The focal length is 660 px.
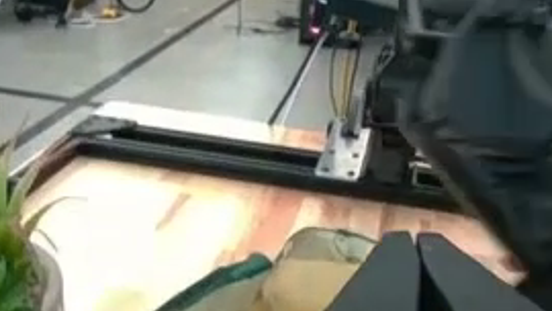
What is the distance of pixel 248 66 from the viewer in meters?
3.707

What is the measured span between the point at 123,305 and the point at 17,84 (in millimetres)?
2899

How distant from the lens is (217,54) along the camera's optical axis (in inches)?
152.05

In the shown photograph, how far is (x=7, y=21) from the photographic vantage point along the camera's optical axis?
4135 mm

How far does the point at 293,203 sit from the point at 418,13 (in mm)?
372

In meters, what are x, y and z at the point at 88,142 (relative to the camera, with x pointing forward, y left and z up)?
(0.800, 0.214, 0.016)

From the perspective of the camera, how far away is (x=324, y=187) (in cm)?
75.2

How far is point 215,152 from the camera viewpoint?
0.805 m

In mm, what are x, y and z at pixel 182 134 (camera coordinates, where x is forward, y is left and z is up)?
(842, 112, 27)

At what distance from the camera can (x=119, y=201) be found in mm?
710

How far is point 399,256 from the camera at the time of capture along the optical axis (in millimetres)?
93

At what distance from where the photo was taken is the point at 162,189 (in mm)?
738

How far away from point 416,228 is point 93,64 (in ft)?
10.231

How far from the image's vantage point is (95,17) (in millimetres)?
4331

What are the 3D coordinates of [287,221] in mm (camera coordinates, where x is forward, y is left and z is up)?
(689, -14, -68)

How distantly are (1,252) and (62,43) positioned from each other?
3.665 meters

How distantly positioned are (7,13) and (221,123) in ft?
12.429
